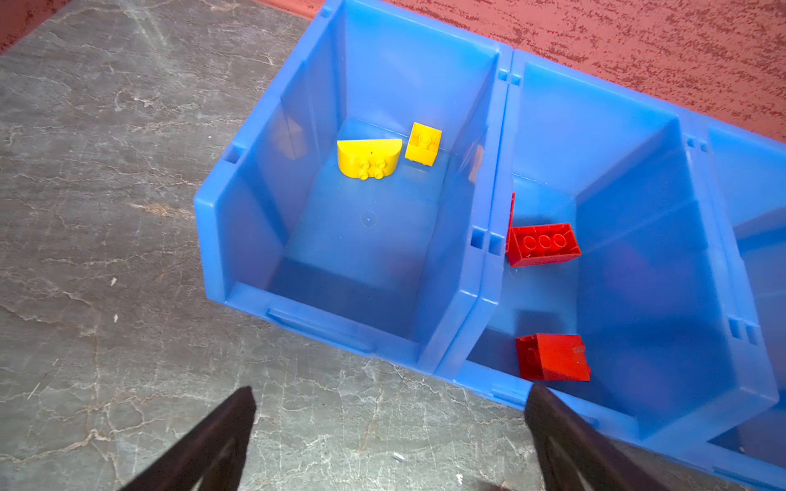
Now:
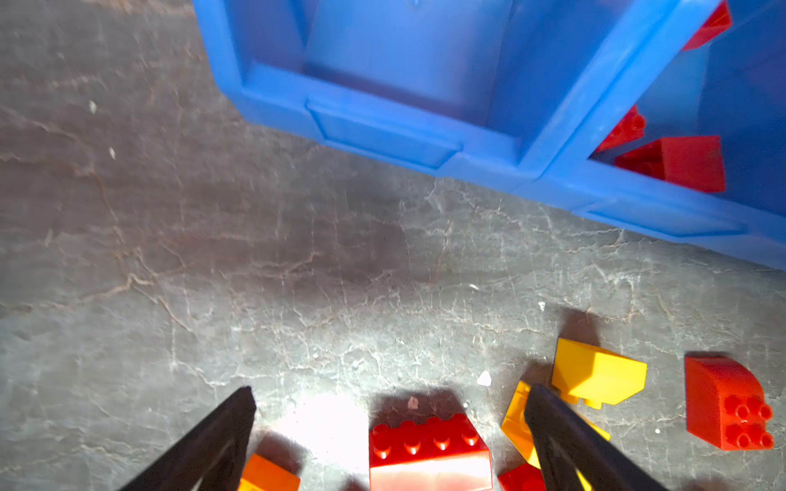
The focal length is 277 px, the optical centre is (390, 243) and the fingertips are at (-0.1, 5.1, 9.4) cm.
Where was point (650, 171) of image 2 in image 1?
[534, 357]
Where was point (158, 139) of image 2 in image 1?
[156, 308]
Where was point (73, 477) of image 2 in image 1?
out of view
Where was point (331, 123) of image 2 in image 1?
[286, 321]
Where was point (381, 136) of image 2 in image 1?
[320, 333]
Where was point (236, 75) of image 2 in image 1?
[221, 293]
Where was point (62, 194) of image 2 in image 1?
[61, 352]
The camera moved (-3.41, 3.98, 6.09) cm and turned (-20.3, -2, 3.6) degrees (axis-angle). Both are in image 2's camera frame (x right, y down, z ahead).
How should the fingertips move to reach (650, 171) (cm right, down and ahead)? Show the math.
Same point in image 1: (534, 357)
Lens distortion: small
With the camera's turn undone = (534, 357) rotated by (20.3, 2, -3.6) degrees = (539, 245)
Shift in x = 539 - 650 = -111 px
Pixels from centre = 539 - 390 = 149 px
Depth = (focal length * move right - pixels from centre * move ahead) / shift = (277 * (-3.41) - 149 * 6.09) / (-111) = (-944.57 - 907.41) / (-111) = -1851.98 / (-111) = 16.7 cm
Right of the camera ≈ 15.8 cm
Down from the camera ≈ -4.1 cm
Offset = (right, down, depth) - fingertips = (15.8, -4.1, 16.7) - (-0.1, 5.1, 9.4) = (15.9, -9.2, 7.3) cm
Would the fingertips close on that exact spot? no
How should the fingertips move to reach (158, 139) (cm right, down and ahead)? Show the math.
Same point in image 1: (156, 308)
Lens distortion: small, but non-square pixels can throw off triangulation
Depth ≈ 17.0 cm
Right of the camera ≈ -14.3 cm
Down from the camera ≈ -6.0 cm
Offset = (right, down, depth) - fingertips = (-14.3, -6.0, 17.0) - (-0.1, 5.1, 9.4) = (-14.2, -11.1, 7.6) cm
Would the fingertips close on that exact spot? no
